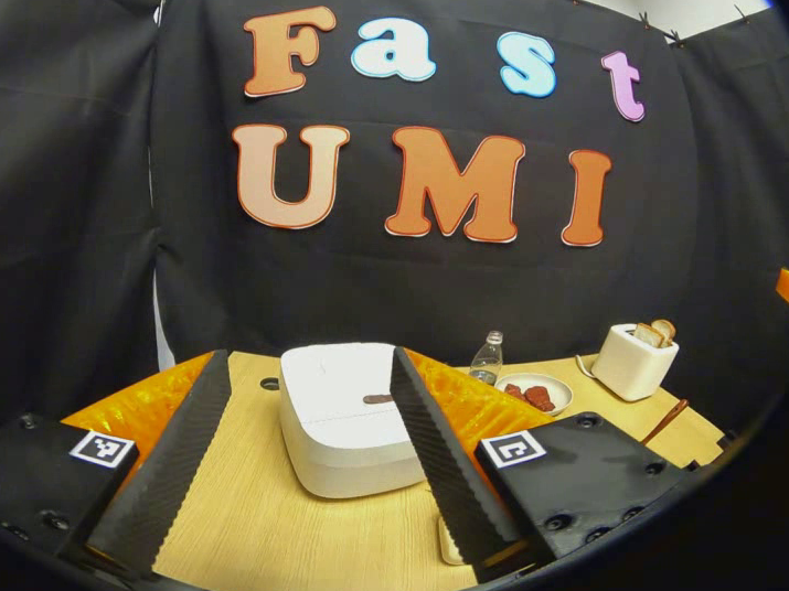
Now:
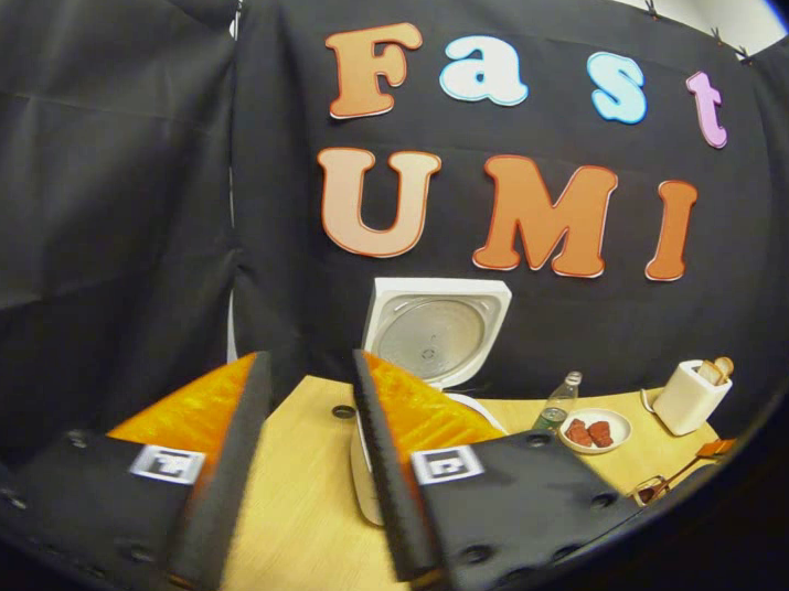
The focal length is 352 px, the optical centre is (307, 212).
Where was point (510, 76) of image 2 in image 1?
[419, 54]
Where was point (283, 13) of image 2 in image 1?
out of view
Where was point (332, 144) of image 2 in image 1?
[247, 122]
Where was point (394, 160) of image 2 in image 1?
[305, 134]
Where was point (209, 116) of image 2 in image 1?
[128, 98]
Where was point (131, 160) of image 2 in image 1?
[53, 139]
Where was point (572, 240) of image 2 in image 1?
[482, 207]
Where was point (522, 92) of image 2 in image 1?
[430, 68]
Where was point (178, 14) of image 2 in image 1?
[104, 1]
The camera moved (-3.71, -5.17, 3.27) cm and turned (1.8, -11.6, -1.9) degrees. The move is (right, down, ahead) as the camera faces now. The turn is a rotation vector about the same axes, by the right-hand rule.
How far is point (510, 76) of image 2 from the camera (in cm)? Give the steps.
Match in image 1: (419, 54)
Lens distortion: too large to triangulate
Estimated depth ≈ 75.9 cm
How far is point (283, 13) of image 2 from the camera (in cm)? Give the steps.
Match in image 1: out of view, so can't triangulate
Estimated depth ≈ 102.3 cm
